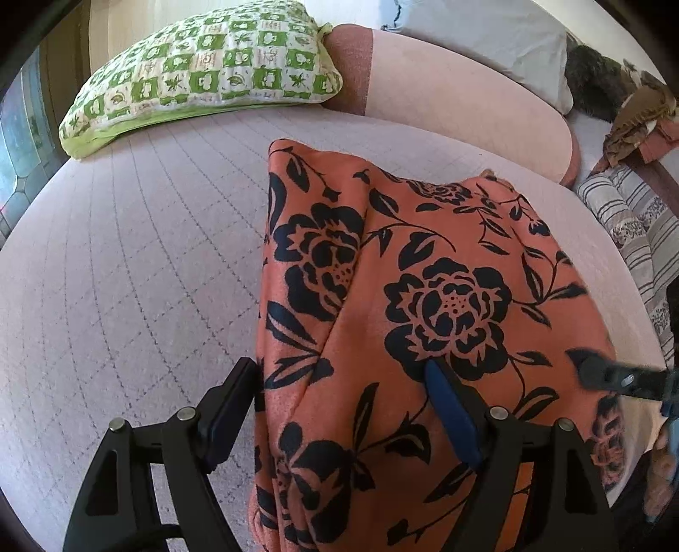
Operator: How far back from the lens is the pale pink quilted mattress at (127, 276)?
Robot: Somewhere near 17.0 centimetres.
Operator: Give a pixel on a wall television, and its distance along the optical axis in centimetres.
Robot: I can't tell, because I don't see any wall television.
Operator: Does the photo show a long pink bolster?
Robot: Yes.
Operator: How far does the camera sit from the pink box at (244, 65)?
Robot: No pink box in view, so I can't say.
